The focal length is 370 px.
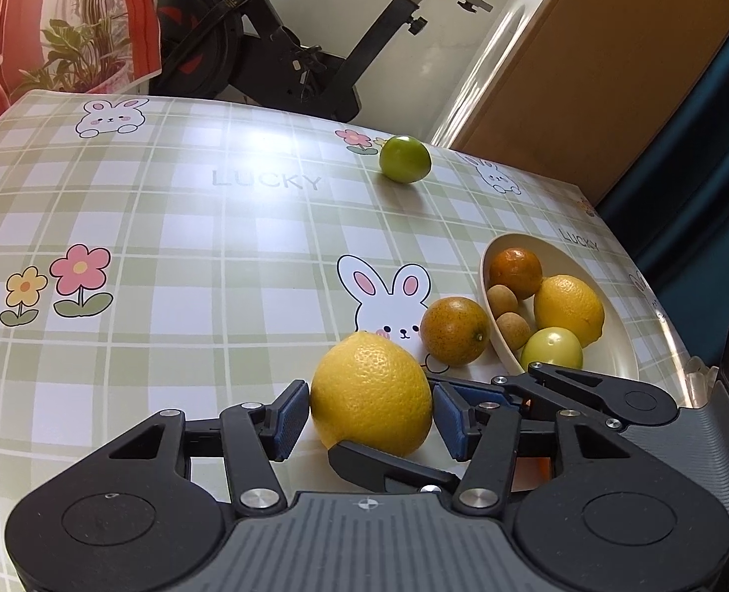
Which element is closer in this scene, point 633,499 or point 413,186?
point 633,499

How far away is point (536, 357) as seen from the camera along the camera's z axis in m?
0.223

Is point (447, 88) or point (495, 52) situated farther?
point (447, 88)

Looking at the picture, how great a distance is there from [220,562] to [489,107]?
0.690m

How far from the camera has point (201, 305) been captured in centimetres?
19.2

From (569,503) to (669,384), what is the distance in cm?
43.5

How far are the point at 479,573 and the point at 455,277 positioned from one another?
0.260m

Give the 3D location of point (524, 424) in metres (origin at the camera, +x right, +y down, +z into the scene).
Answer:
(0.046, 0.037, 0.096)

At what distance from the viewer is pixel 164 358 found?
0.166m

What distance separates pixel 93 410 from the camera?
0.442ft

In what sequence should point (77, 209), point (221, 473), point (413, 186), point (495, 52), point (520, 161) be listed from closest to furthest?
1. point (221, 473)
2. point (77, 209)
3. point (413, 186)
4. point (520, 161)
5. point (495, 52)

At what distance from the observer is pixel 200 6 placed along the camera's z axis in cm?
70.8

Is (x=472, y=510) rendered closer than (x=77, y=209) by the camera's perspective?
Yes

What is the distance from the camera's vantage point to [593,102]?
19.55 inches

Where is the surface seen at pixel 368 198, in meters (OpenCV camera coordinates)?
(0.003, -0.083, 0.310)

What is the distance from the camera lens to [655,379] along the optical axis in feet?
1.058

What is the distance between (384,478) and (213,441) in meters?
0.063

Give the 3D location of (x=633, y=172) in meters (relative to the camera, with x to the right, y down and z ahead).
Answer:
(0.519, -0.242, 0.553)

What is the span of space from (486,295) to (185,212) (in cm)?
21.1

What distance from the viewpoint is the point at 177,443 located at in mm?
76

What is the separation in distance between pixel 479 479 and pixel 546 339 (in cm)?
18.7

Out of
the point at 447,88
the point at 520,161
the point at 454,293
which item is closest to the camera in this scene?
the point at 454,293

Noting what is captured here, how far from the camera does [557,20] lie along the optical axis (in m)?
0.414
